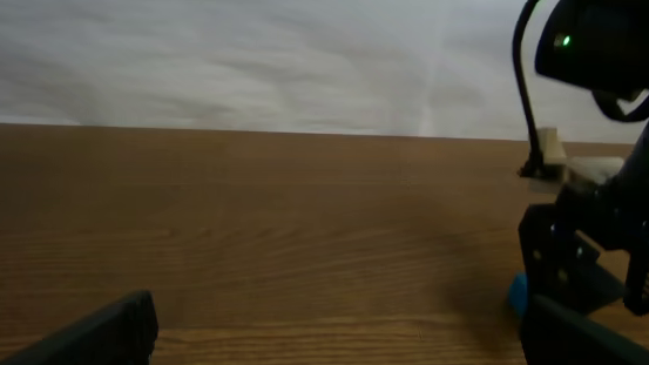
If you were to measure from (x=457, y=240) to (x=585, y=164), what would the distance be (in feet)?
0.568

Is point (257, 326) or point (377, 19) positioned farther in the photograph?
point (377, 19)

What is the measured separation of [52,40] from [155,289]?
41.6 cm

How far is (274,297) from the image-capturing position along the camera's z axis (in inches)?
13.00

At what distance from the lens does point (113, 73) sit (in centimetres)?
55.8

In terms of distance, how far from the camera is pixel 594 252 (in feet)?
0.752

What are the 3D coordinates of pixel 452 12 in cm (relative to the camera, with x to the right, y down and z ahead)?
(19.5, -25.9, 56.9)

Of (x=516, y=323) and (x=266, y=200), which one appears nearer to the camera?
(x=516, y=323)

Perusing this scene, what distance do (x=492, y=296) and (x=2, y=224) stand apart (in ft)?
1.580

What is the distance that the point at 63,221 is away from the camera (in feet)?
1.295

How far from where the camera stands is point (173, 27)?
1.760 feet

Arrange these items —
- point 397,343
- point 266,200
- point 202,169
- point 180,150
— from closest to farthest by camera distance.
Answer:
point 397,343 < point 266,200 < point 202,169 < point 180,150

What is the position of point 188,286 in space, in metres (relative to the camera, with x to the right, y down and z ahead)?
(-0.117, 0.090, 0.332)

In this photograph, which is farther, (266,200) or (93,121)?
(93,121)

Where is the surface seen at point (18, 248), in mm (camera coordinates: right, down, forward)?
(-282, 61, 356)

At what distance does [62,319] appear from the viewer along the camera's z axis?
29.5 cm

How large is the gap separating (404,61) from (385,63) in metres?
0.031

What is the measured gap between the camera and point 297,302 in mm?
328

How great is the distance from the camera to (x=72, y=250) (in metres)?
0.360

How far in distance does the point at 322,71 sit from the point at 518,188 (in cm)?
34.1

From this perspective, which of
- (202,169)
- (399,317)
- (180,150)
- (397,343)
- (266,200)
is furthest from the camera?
(180,150)

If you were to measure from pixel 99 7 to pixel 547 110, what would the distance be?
2.410 feet

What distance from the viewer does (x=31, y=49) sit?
52.7 centimetres
